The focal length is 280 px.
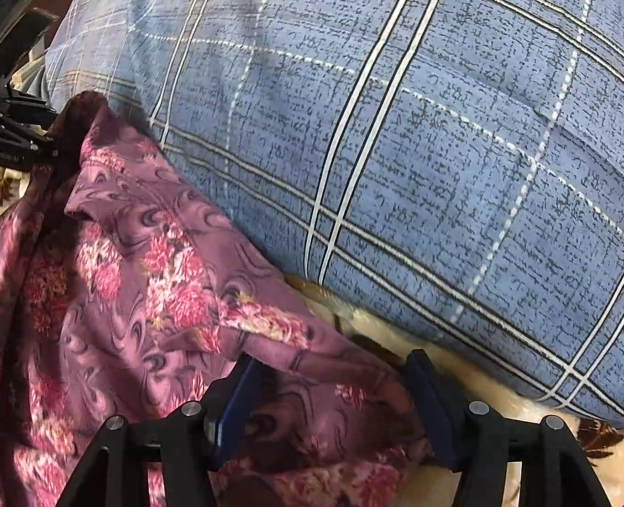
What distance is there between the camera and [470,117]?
0.298 feet

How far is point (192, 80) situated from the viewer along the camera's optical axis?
148 mm

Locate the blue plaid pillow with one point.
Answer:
[440,159]

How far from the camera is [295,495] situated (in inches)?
2.93

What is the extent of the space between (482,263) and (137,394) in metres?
0.169

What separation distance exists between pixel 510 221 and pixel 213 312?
132 mm

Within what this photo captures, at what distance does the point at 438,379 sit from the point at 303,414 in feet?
0.190

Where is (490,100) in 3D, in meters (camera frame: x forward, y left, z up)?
(0.084, -0.070, 0.065)

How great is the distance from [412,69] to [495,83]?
0.036 meters

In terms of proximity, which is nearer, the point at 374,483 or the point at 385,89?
the point at 374,483

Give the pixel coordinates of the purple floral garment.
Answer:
(112,295)

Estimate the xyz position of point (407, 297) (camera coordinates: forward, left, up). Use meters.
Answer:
(0.125, -0.045, -0.020)

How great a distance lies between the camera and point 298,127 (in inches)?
5.02

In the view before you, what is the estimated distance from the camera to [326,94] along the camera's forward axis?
0.116 meters

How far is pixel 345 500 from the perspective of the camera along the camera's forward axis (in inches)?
2.95

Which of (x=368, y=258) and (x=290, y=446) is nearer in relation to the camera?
(x=290, y=446)

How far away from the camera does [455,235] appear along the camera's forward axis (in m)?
0.107

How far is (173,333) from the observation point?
0.383 feet

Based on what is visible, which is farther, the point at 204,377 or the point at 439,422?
the point at 204,377
